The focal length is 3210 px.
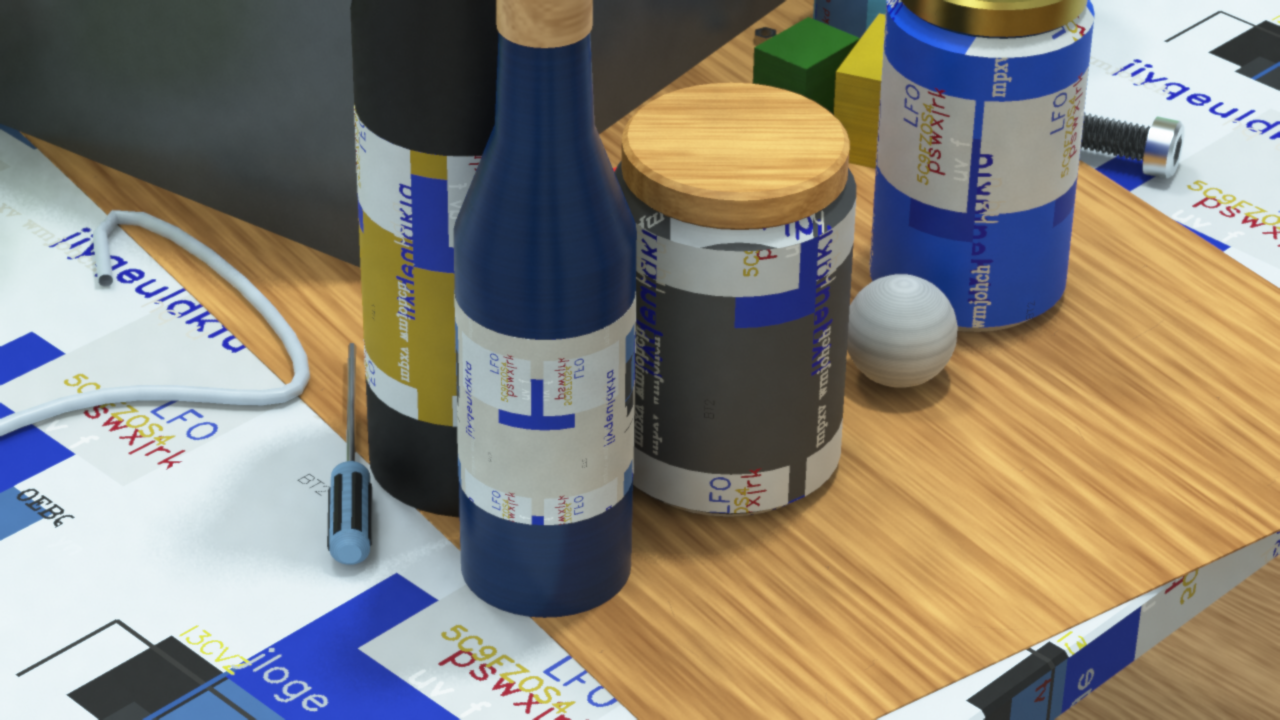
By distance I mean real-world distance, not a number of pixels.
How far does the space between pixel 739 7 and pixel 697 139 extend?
0.350 m

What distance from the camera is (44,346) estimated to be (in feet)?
4.056

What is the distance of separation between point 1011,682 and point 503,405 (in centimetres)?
19.5

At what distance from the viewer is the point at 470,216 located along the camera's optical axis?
1034 millimetres

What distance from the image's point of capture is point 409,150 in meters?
1.067

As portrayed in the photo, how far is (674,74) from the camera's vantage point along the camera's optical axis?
1.412m

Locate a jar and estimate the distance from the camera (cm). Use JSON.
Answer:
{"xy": [738, 295], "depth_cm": 109.0}

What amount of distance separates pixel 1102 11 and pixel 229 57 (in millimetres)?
429

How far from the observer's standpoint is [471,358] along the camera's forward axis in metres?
1.055

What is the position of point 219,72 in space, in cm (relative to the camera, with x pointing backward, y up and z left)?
(-127.8, 11.5, 16.7)

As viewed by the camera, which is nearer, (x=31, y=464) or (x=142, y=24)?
(x=31, y=464)

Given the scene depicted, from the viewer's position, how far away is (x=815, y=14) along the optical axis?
56.13 inches

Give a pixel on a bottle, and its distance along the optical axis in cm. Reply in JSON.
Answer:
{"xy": [545, 333], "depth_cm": 103.6}

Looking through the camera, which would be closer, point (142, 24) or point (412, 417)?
point (412, 417)

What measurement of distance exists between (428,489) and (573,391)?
0.114 meters

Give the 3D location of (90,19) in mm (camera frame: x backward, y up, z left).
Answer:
(-1308, 139, 224)

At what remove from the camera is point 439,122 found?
105.7 centimetres

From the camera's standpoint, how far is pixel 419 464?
114.0cm

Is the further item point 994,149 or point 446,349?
point 994,149
